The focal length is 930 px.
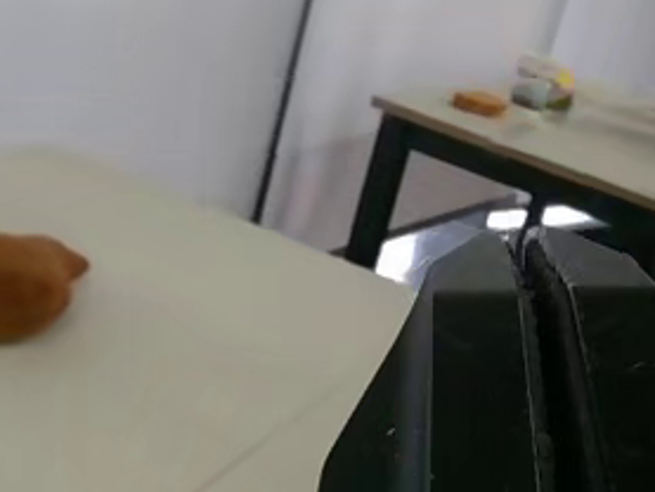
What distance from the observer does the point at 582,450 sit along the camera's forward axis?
0.06m

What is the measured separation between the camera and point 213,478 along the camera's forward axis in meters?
0.45

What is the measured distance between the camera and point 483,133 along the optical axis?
1.32 metres

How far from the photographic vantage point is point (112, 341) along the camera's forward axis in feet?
1.79

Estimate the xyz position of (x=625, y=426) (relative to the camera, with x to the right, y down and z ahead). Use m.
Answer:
(0.021, 0.013, 0.063)

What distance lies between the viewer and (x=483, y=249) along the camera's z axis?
8.2 centimetres

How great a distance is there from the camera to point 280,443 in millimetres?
488

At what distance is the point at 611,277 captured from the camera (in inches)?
3.02

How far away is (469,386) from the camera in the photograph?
67 mm

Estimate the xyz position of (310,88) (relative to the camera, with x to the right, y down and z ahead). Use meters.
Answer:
(-0.022, -0.229, 1.348)

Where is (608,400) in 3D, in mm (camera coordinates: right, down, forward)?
(20, 11, 65)

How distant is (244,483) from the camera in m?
0.45
